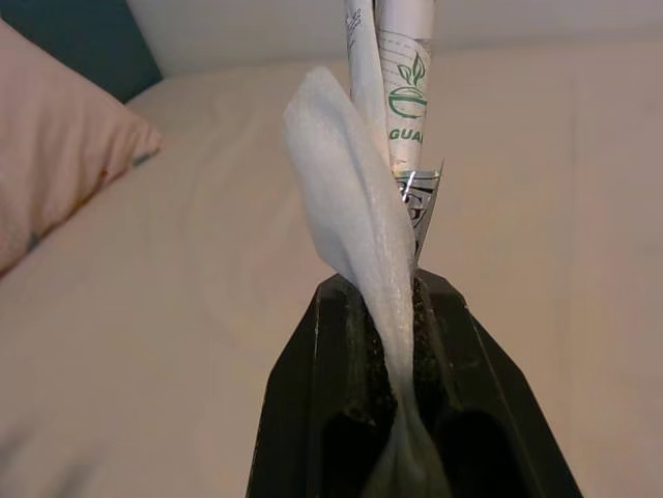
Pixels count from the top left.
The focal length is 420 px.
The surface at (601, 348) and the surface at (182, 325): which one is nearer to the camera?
surface at (601, 348)
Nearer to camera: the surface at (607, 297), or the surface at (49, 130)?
surface at (607, 297)
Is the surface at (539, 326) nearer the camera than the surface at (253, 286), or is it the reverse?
surface at (539, 326)
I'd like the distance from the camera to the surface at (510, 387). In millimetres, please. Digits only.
61
